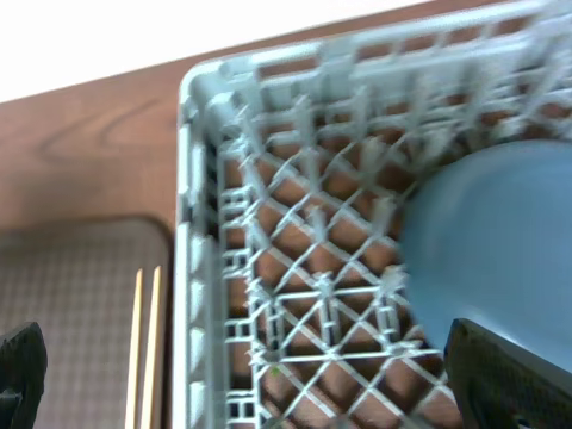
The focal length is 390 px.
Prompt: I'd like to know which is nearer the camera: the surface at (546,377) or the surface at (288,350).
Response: The surface at (546,377).

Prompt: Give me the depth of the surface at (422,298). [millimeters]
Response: 286 mm.

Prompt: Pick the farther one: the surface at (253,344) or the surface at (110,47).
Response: The surface at (110,47).

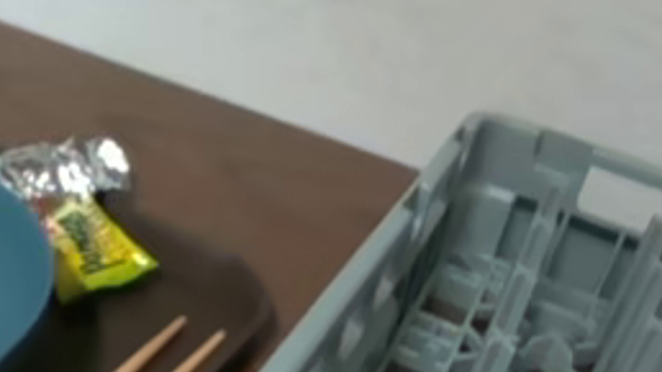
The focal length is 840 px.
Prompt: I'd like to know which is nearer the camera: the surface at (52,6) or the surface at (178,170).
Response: The surface at (178,170).

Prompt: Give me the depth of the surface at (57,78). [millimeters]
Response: 641 mm.

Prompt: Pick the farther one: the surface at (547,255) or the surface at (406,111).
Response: The surface at (406,111).

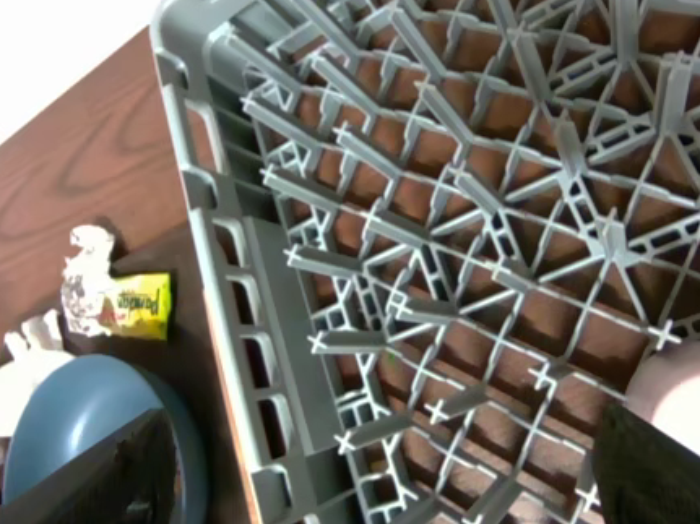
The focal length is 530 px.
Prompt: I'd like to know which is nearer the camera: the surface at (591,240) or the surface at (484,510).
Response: The surface at (484,510).

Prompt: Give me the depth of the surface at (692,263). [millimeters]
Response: 270 mm.

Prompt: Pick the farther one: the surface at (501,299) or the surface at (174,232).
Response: The surface at (174,232).

